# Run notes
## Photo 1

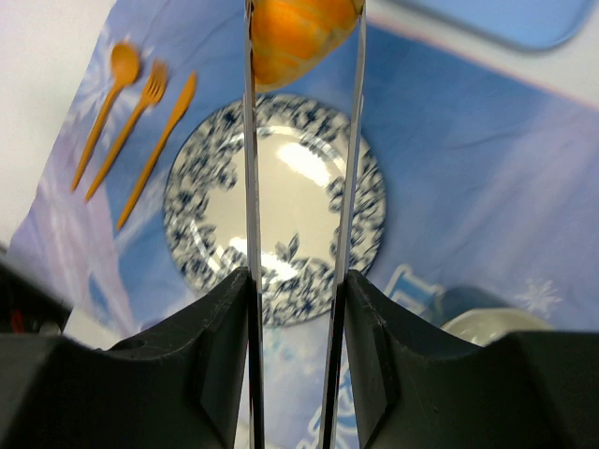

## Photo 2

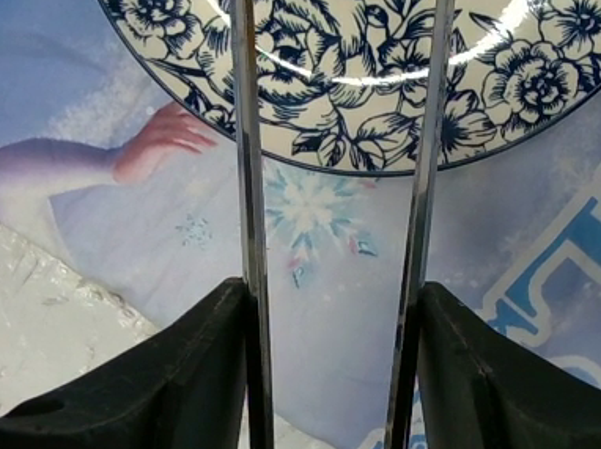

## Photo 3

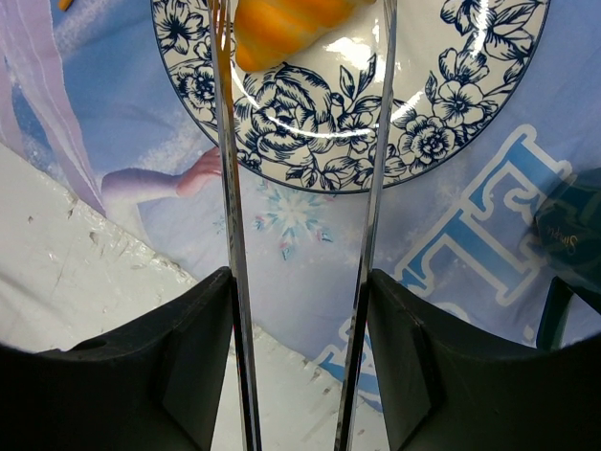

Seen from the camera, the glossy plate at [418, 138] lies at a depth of 0.23 metres.
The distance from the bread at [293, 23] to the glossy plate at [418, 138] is 0.10 metres.
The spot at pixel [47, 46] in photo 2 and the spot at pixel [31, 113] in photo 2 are 0.03 metres apart.
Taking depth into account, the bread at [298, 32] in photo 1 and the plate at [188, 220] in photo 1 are 0.24 metres apart.
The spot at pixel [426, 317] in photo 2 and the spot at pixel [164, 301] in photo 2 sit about 0.17 metres from each other.
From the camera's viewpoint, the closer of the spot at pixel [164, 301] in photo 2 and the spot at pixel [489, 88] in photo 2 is the spot at pixel [489, 88] in photo 2.
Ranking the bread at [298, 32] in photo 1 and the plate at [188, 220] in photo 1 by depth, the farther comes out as the plate.
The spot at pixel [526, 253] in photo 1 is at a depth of 0.31 metres.
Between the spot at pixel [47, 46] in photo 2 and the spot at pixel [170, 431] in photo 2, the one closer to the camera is the spot at pixel [170, 431] in photo 2.
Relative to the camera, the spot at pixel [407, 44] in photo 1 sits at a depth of 0.33 metres.
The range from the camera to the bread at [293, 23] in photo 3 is 0.19 metres.
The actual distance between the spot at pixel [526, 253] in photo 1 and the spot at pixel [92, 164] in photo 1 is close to 0.45 metres.
